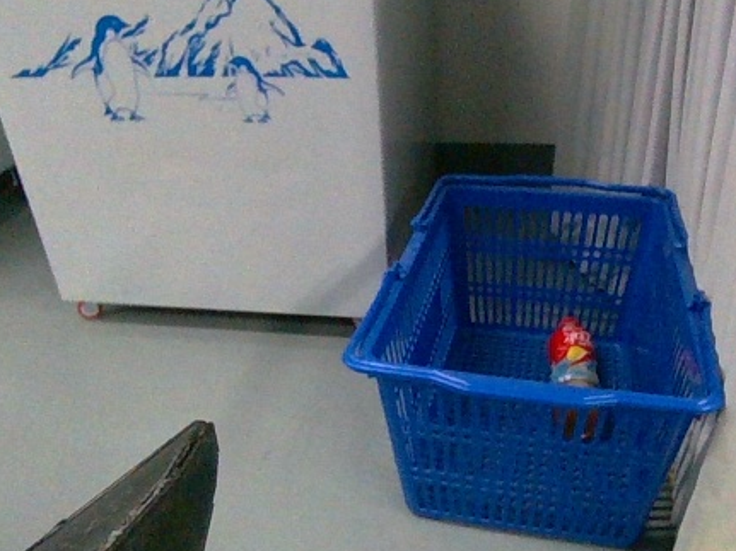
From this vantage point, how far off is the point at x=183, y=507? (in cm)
8.9
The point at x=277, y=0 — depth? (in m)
0.731
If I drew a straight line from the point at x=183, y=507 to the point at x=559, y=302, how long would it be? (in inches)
34.5
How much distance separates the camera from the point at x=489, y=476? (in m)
0.653
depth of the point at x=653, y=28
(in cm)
77.6
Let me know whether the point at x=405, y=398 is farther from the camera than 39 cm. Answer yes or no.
Yes
